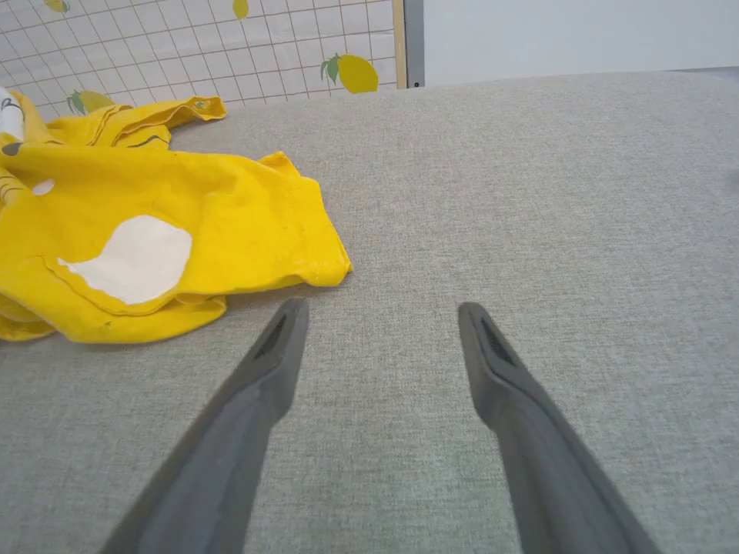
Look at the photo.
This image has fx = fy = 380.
The range from the camera to the garment at column 107, row 223 is 8 in.
The range from the camera to the spot at column 495, row 290 is 7 in.
The distance from the camera to the spot at column 492, row 390 comes out to 3 in.
The distance from the camera to the spot at column 376, row 220 comes out to 8 in.
